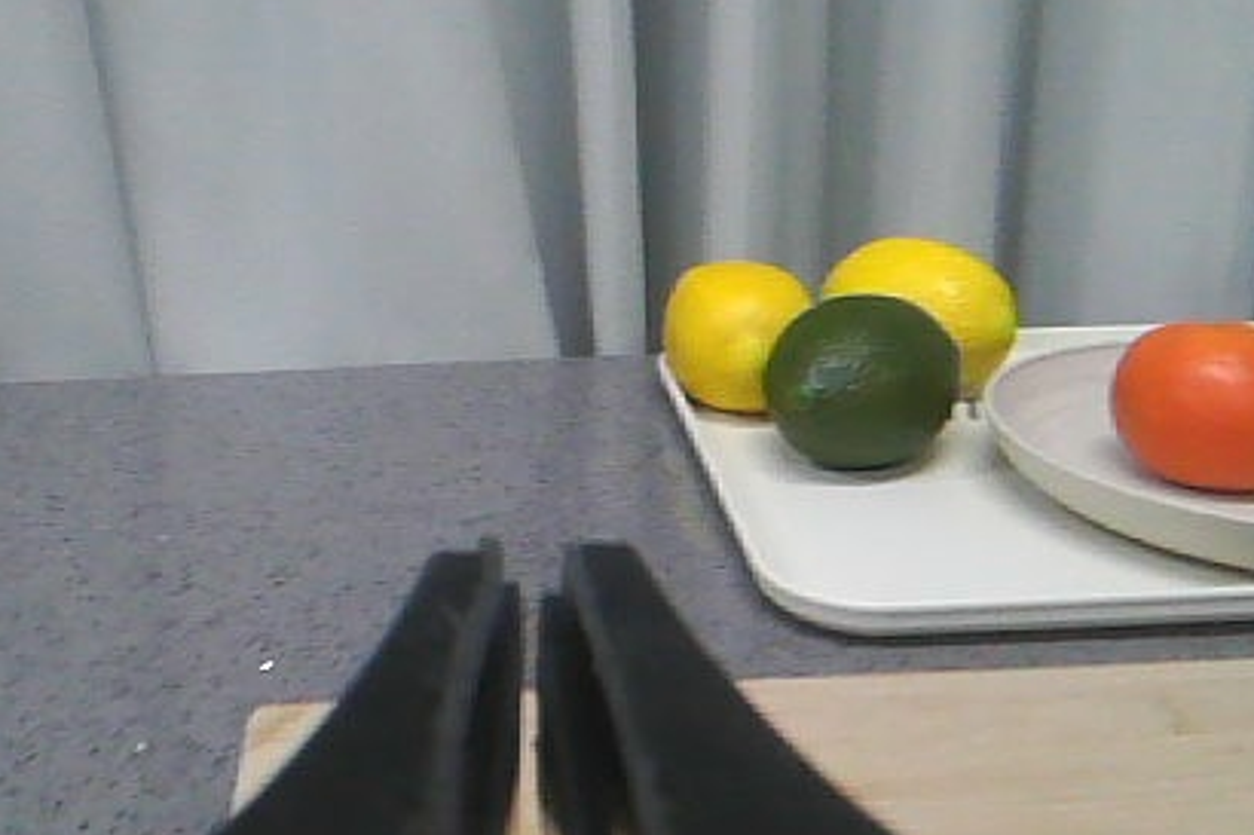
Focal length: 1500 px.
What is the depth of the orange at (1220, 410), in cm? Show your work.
Actual size ≈ 5.9 cm
Endpoints: (1220, 322), (1220, 490)
Size in the image = 490 - 322 = 168 px
Depth = focal length · actual size / size in the image = 1500 · 5.9 / 168 = 52.7 cm
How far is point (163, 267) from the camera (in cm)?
69.7
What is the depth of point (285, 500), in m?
0.562
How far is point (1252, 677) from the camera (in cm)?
39.8
